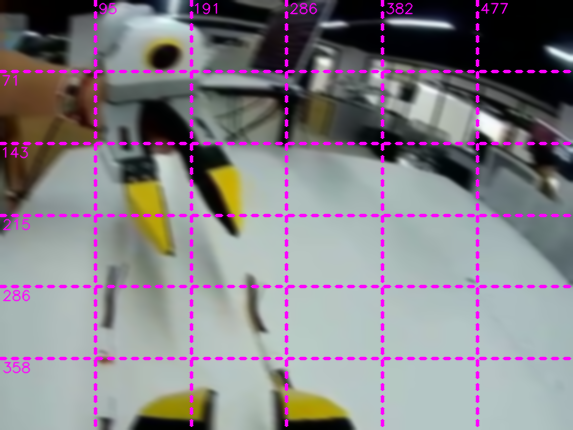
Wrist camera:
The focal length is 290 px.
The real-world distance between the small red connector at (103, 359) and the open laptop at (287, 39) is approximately 75 centimeters.
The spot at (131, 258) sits 23 centimeters from the camera.
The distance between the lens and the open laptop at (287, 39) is 64 centimeters.
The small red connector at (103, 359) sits 14 centimeters from the camera.
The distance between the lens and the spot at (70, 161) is 42 centimeters.
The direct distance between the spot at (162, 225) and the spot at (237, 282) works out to 10 centimeters.
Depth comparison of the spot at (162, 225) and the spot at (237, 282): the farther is the spot at (237, 282).
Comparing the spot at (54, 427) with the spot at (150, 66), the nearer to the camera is the spot at (54, 427).
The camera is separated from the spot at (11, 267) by 18 centimeters.
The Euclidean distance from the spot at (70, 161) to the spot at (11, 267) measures 31 centimeters.
